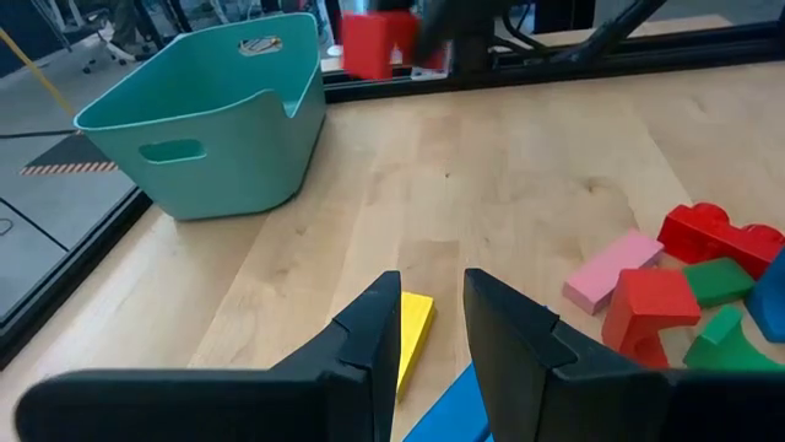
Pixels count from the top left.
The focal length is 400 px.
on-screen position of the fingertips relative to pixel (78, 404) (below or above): Above
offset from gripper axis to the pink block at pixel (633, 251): Right by 15.5 cm; down by 5.5 cm
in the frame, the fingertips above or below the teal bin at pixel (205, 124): Below
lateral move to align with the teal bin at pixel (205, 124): Left by 16.3 cm
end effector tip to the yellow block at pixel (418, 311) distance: 16.4 cm
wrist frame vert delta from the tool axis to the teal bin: Up by 2.3 cm
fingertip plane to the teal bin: 22.8 cm
